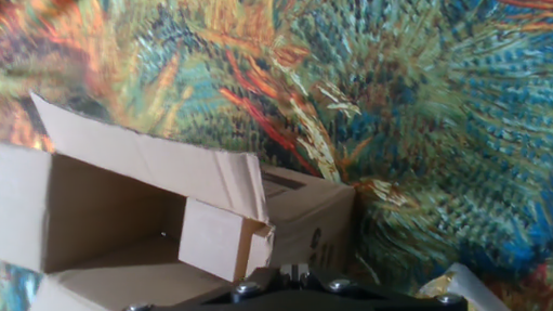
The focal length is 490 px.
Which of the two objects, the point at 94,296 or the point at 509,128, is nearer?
the point at 509,128

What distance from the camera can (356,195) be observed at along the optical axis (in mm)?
421

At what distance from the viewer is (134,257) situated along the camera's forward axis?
1.536ft

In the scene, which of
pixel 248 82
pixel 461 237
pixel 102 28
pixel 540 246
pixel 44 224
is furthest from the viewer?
pixel 102 28

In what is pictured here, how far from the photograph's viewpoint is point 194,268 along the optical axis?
1.516ft

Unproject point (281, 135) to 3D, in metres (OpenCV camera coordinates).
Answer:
(0.005, -0.018, 0.457)

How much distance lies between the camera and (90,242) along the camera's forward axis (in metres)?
0.450

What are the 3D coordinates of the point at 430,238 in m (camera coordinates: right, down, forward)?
(0.123, 0.067, 0.389)

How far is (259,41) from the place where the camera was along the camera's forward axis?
0.461 m

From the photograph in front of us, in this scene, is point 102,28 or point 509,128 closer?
point 509,128

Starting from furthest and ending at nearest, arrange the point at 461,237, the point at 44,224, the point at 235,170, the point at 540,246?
the point at 44,224, the point at 461,237, the point at 540,246, the point at 235,170

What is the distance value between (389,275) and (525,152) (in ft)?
0.488

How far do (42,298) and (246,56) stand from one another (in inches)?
10.61

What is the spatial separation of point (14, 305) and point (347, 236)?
50.8 centimetres

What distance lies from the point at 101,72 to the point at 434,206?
15.59 inches

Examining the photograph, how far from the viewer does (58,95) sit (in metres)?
0.591

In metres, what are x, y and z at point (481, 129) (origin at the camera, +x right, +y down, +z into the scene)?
(0.155, -0.020, 0.363)

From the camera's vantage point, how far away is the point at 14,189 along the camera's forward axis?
1.350 ft

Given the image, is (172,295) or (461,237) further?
(172,295)

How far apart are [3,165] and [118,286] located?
0.443 feet

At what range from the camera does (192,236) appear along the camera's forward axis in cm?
43.5

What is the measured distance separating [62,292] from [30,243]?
0.049 metres

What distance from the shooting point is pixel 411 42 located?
15.24 inches
